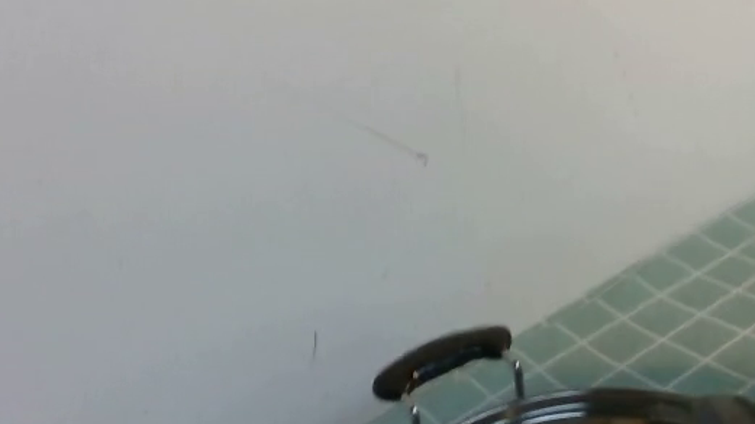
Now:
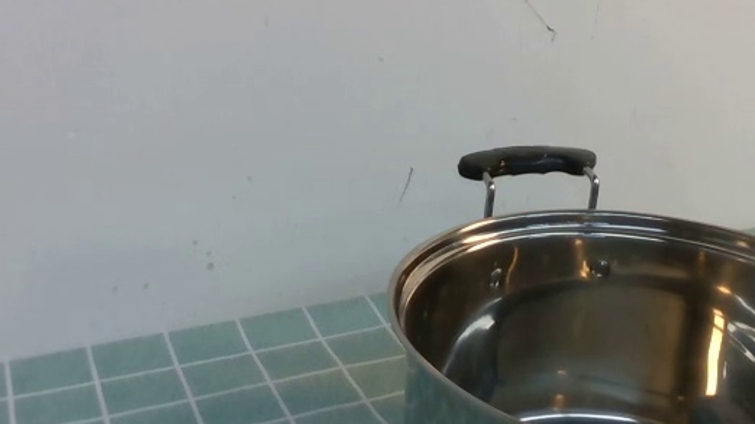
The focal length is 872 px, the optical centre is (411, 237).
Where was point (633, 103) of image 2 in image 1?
[515, 185]
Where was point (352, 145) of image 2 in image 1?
[250, 335]
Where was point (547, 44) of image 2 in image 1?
[418, 167]
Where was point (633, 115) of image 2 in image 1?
[518, 195]
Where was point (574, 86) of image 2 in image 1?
[455, 193]
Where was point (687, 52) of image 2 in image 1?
[554, 121]
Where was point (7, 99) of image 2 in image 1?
out of view
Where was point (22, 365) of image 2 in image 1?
out of view
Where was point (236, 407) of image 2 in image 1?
out of view
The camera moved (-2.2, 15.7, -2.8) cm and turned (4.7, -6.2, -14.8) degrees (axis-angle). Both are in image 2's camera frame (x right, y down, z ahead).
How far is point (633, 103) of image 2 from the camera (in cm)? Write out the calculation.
Match in image 1: (515, 185)
Lens distortion: small
With the camera's turn undone = (515, 185) rotated by (-4.7, 6.2, 14.8) degrees = (612, 297)
Shift in y = 297 − 103 = 194 px
Pixels from centre = 297 − 237 = 60 px
Depth = (focal length × move down − pixels from centre × move ahead) ÷ shift = (872 × 15.7 − 60 × (-2.8)) ÷ 194 = (13690.4 − (-168)) ÷ 194 = 13858.4 ÷ 194 = 71.4 cm
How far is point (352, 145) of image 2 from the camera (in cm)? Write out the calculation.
Match in image 1: (250, 335)
Lens distortion: small
With the camera's turn undone = (250, 335) rotated by (-4.7, 6.2, 14.8) degrees = (315, 373)
Shift in y = 373 − 145 = 228 px
Pixels from centre = 373 − 237 = 136 px
Depth = (focal length × move down − pixels from centre × move ahead) ÷ shift = (872 × 15.7 − 136 × (-2.8)) ÷ 228 = (13690.4 − (-380.8)) ÷ 228 = 14071.2 ÷ 228 = 61.7 cm
